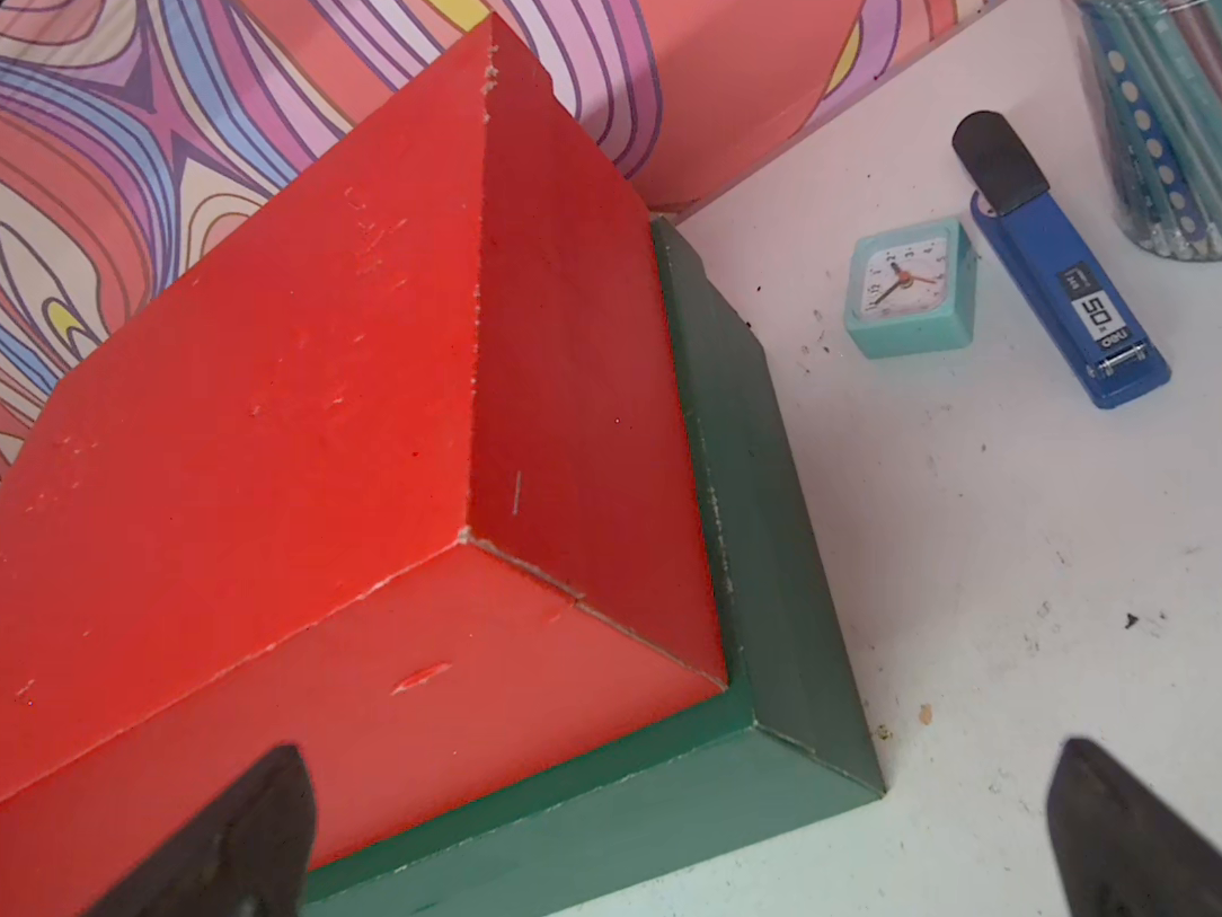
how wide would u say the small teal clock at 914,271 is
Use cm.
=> 6.8 cm.
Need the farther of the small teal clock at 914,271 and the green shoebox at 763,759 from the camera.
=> The small teal clock.
